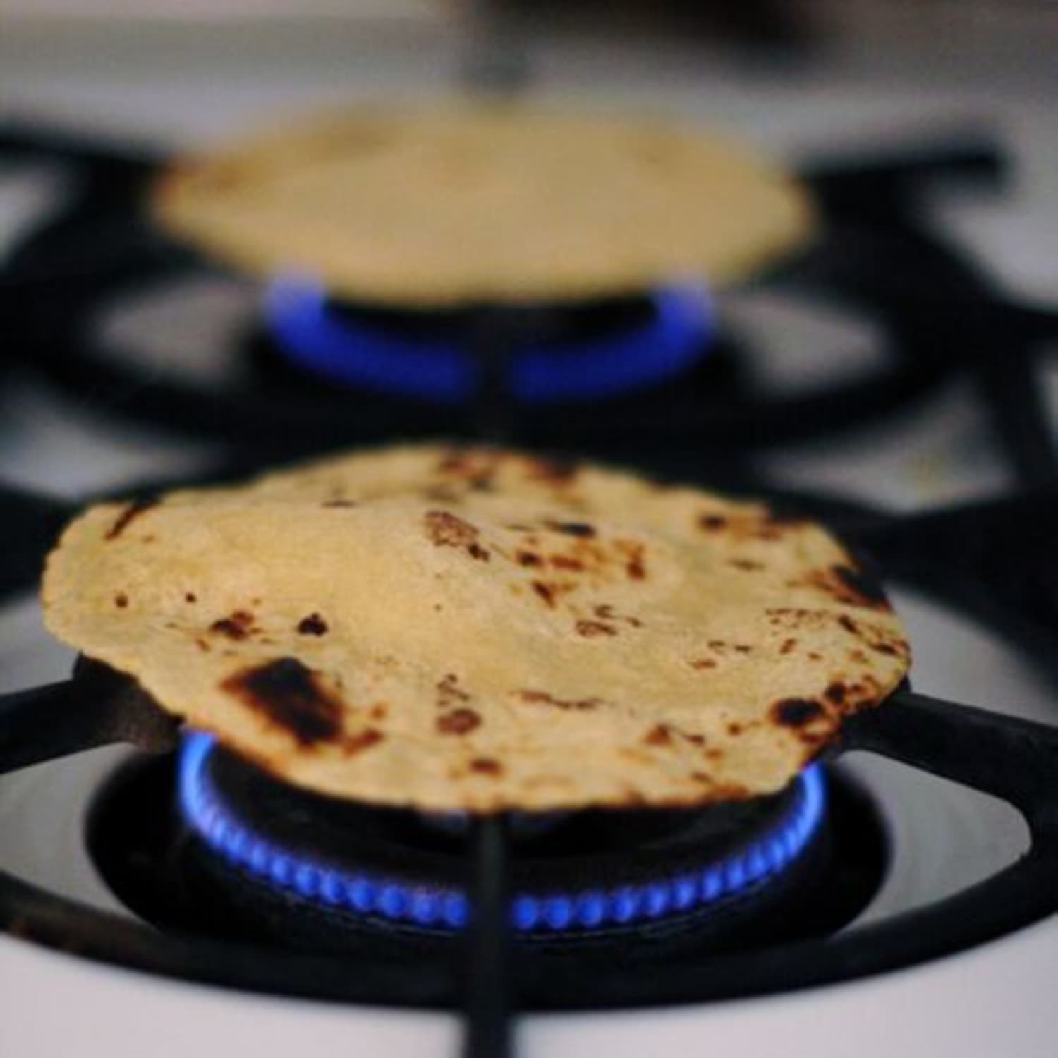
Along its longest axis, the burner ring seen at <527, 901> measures 9.7 cm.
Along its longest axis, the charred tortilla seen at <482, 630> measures 14.9 cm.
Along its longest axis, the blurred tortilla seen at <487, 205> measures 16.4 cm.
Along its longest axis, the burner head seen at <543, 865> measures 10.0 cm.
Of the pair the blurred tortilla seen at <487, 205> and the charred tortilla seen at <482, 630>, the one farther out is the blurred tortilla.
